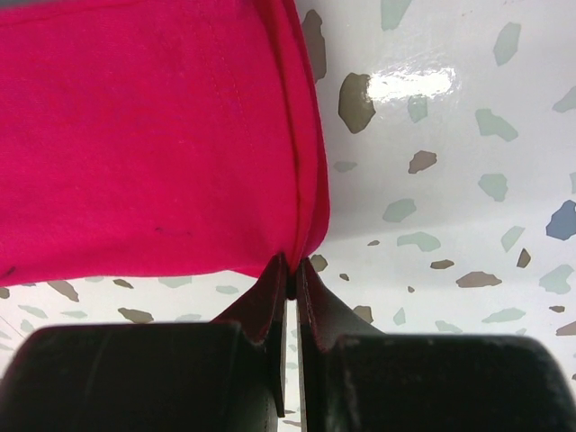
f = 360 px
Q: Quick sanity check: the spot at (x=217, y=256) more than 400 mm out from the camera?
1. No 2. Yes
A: 1
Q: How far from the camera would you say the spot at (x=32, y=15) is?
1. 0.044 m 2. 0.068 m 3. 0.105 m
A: 3
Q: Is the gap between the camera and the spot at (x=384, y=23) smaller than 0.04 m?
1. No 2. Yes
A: 1
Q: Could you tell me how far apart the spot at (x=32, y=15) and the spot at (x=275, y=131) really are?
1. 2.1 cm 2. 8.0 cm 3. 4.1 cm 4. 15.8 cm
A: 2
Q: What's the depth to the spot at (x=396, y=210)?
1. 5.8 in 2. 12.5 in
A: 1
